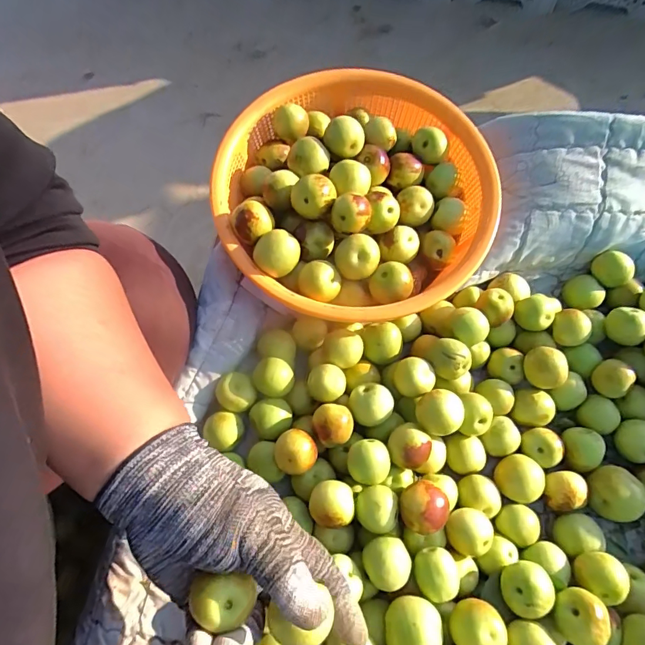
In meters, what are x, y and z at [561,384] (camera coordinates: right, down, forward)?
(0.212, 0.055, 0.392)

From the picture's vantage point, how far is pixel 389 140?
44.3 centimetres

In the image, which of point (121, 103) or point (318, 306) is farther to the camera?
point (121, 103)

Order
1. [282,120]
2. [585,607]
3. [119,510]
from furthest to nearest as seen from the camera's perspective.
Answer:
[282,120]
[585,607]
[119,510]

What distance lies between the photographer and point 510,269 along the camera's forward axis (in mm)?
460

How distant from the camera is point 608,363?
1.327 feet

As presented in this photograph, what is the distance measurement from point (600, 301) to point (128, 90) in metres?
1.308

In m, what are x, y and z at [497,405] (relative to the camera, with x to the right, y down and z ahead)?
(0.156, 0.074, 0.396)

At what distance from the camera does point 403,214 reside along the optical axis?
43.4 cm

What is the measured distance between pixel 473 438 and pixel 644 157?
1.062 ft

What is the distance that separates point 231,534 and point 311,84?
0.423 m

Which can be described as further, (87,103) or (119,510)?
(87,103)

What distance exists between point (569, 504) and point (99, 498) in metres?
0.358

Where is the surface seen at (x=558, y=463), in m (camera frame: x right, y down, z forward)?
(0.207, 0.124, 0.388)

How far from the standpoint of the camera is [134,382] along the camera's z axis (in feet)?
0.895

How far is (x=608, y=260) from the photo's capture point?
17.42 inches

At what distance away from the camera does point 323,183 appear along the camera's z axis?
15.27 inches

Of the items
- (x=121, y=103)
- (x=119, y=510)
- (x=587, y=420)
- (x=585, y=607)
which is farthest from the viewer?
(x=121, y=103)

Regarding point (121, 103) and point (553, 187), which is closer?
point (553, 187)

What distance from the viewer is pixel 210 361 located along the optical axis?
1.350 feet

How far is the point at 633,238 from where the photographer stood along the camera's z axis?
44.1 cm

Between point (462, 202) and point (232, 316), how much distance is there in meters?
0.251

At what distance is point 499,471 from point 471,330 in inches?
4.90
